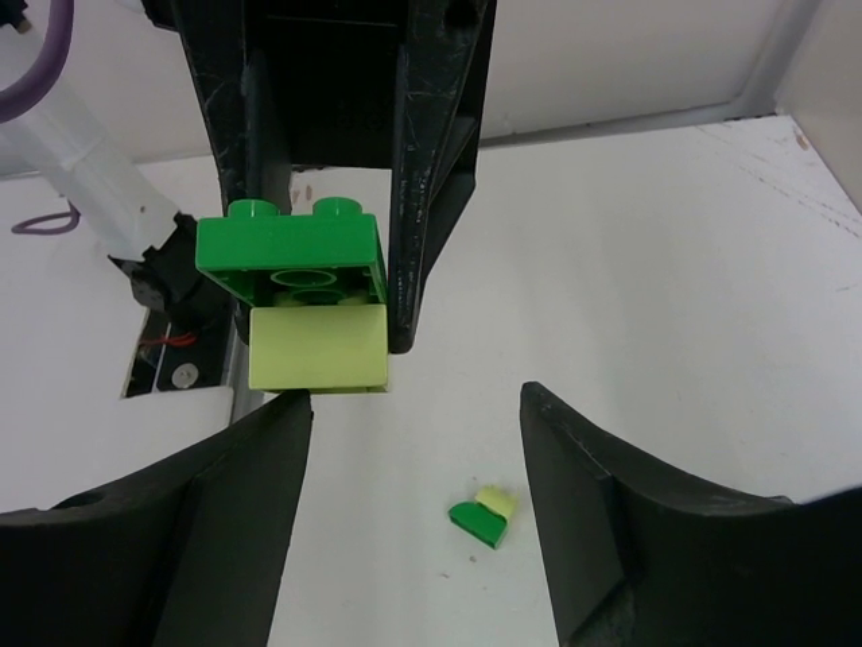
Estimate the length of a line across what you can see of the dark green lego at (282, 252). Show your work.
Actual size ≈ 3.3 cm
Edge pixels: (197, 254), (380, 251)
Apparent size = sqrt((380 - 197)^2 + (254 - 251)^2) = 183 px
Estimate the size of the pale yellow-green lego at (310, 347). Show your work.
Actual size ≈ 3.2 cm
Edge pixels: (249, 347), (387, 347)
Apparent size = 387 - 249 = 138 px
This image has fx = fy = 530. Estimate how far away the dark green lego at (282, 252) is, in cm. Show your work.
Depth = focal length * actual size / apparent size = 530 * 3.3 / 183 = 9.6 cm
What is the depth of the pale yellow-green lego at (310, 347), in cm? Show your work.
Depth = focal length * actual size / apparent size = 530 * 3.2 / 138 = 12.3 cm
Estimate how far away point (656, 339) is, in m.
0.56
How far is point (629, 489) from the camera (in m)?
0.07
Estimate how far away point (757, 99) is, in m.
0.81
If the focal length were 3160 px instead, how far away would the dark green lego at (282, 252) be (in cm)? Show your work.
Depth = focal length * actual size / apparent size = 3160 * 3.3 / 183 = 57.0 cm
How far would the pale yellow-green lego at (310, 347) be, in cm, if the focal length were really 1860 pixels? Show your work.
Depth = focal length * actual size / apparent size = 1860 * 3.2 / 138 = 43.1 cm
